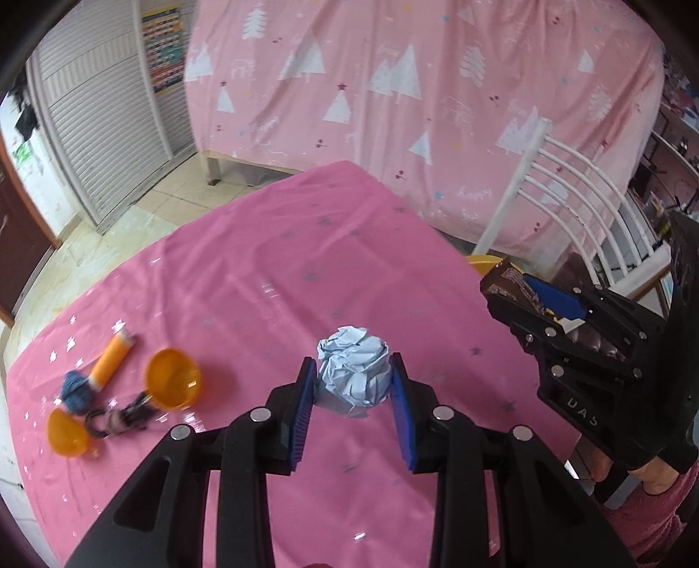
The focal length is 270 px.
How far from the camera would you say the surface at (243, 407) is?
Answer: 6.1 in.
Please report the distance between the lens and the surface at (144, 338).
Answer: 6.6 in.
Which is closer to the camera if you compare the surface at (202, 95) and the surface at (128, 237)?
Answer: The surface at (202, 95).
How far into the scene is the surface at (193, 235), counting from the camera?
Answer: 8.8 in.
